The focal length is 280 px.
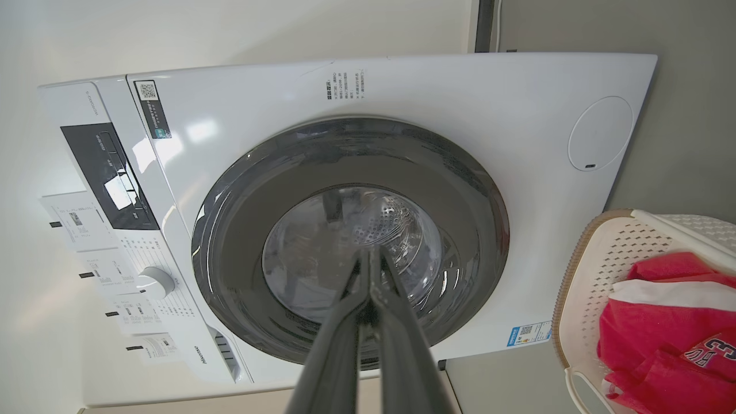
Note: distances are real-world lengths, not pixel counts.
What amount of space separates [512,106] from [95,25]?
882mm

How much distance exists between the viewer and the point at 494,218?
0.399 meters

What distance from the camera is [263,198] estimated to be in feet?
1.177

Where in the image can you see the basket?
(592,276)

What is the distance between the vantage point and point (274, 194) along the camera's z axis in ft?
1.174

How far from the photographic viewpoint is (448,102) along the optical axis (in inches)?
13.61

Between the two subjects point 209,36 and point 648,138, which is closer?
point 648,138

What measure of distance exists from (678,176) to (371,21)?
0.630 m

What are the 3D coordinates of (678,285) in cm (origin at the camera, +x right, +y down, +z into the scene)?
(39.1, 9.9, 33.7)

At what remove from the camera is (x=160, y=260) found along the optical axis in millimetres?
431

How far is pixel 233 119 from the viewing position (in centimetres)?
33.5

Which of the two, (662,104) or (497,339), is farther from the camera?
(497,339)

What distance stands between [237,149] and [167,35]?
51.0cm

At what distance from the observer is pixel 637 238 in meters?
0.361

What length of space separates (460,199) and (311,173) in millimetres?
199

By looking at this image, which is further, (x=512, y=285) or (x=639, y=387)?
(x=512, y=285)

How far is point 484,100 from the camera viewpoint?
347 millimetres

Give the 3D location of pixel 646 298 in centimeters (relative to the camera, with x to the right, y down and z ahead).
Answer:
(37.1, 12.2, 36.0)
